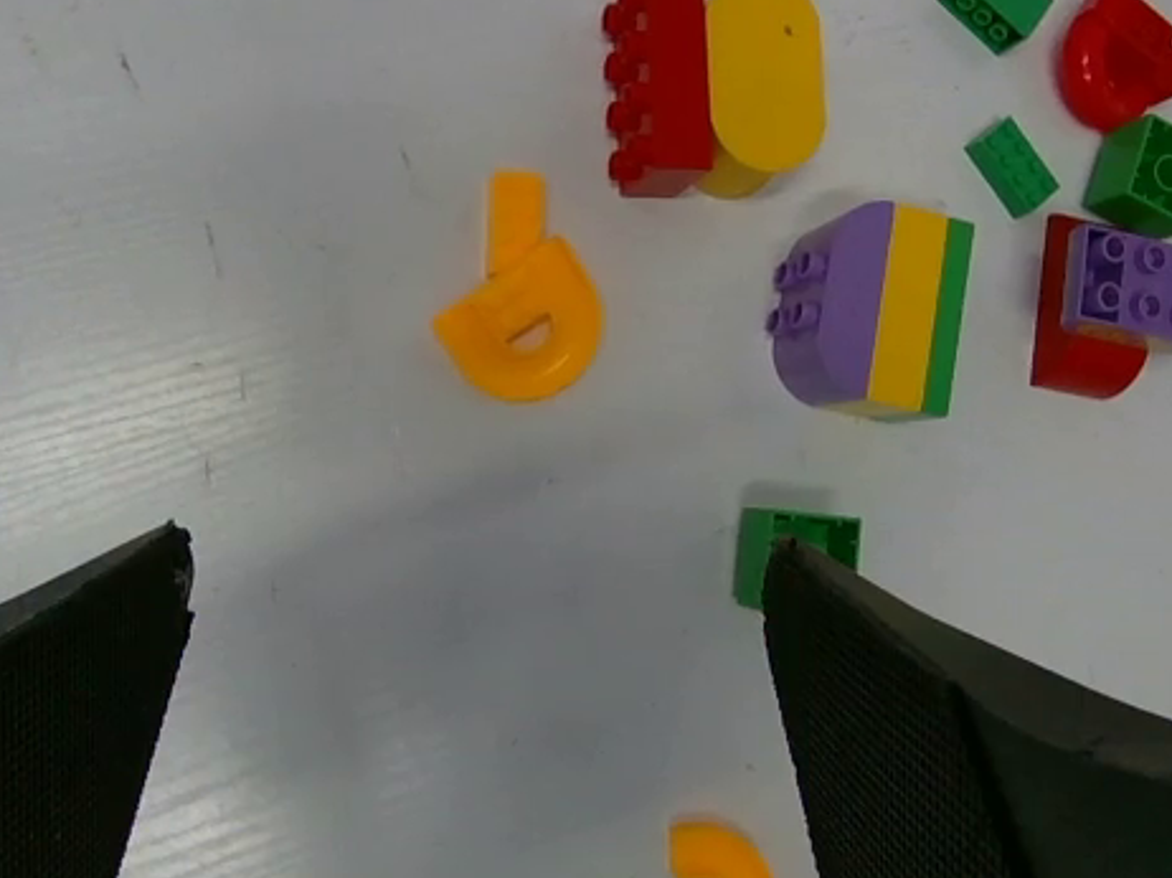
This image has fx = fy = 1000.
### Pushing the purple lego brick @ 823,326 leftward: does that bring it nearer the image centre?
yes

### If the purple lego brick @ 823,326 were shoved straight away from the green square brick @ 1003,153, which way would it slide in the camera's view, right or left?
left

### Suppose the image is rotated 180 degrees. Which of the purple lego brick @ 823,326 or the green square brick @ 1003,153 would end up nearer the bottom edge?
the green square brick

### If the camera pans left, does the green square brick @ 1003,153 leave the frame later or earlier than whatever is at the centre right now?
earlier

